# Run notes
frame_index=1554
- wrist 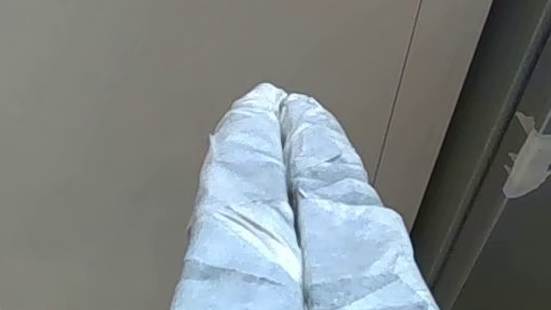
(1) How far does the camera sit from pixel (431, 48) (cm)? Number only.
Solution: 65.9
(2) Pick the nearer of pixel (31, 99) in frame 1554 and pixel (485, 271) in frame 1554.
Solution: pixel (31, 99) in frame 1554
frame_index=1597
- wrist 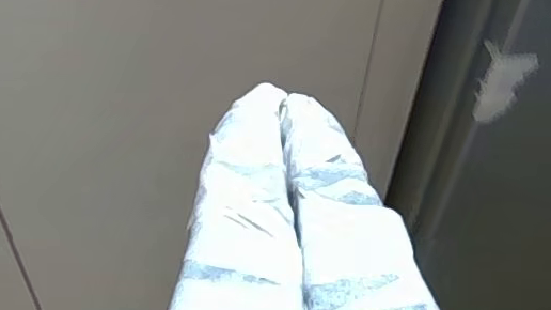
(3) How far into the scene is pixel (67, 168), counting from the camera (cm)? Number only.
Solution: 83.1
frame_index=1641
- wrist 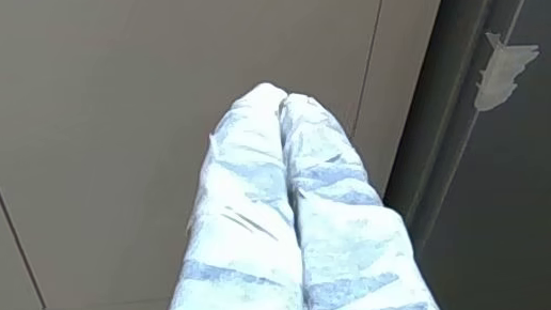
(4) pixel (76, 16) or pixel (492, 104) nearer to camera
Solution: pixel (76, 16)
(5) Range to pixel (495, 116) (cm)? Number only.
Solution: 80.6
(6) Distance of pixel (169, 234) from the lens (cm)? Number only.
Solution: 100.4
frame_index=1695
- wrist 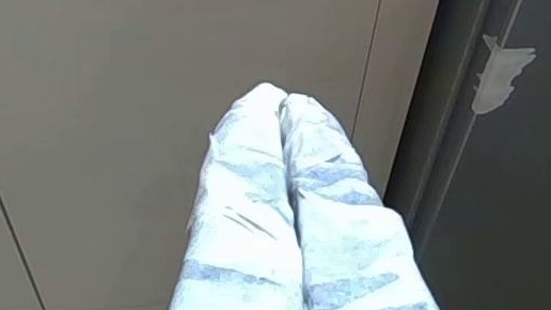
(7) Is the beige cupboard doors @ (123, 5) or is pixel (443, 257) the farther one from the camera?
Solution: pixel (443, 257)
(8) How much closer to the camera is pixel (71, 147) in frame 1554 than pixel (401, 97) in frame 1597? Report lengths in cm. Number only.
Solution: 21.8
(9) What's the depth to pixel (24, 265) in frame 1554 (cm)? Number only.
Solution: 78.5
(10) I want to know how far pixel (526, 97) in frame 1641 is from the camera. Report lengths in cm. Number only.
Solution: 79.3
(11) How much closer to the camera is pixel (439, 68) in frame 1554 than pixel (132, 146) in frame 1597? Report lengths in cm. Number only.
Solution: 14.2
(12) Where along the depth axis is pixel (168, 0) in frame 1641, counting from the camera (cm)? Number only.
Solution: 68.7
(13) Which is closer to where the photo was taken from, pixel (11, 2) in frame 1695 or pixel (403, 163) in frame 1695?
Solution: pixel (11, 2) in frame 1695
